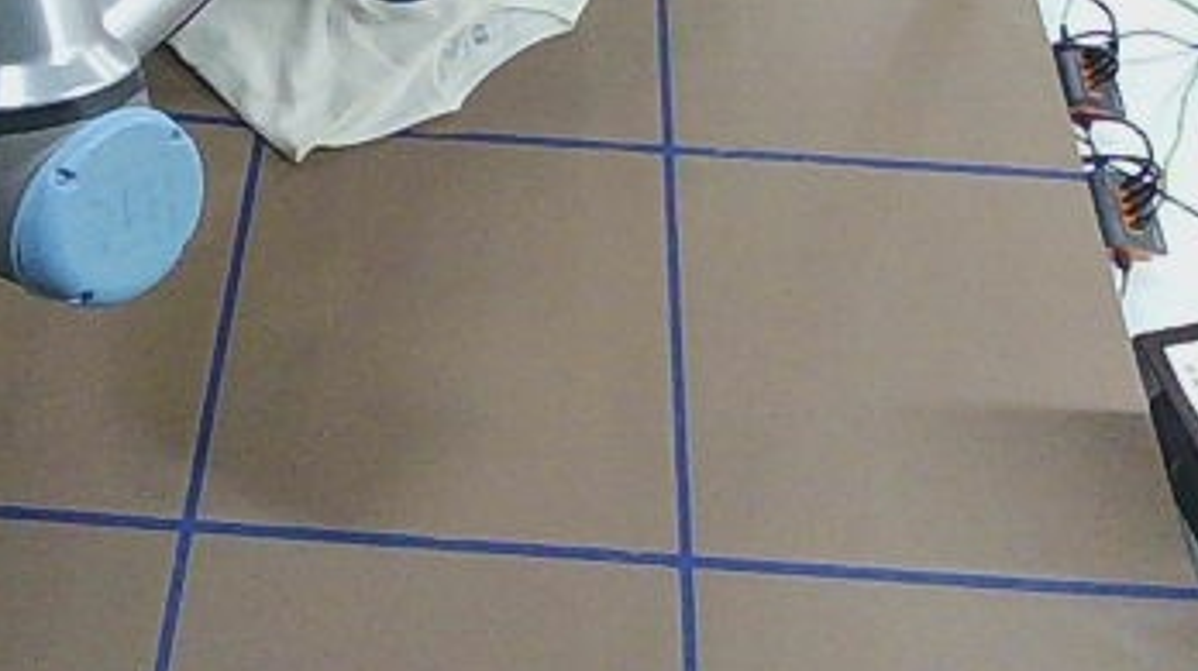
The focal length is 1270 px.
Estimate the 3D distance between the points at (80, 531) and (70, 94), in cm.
48.3
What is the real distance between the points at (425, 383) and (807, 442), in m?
0.323
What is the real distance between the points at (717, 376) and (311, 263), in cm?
37.3
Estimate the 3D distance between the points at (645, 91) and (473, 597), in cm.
53.4
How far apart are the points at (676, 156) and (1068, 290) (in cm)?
36.8
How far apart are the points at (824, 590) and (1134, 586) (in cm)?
24.0
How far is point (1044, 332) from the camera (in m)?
1.120
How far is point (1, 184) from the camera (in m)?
0.687
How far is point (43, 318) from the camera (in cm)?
112.4
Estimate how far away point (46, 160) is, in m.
0.678
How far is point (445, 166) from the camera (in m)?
1.225
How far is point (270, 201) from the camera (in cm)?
119.5
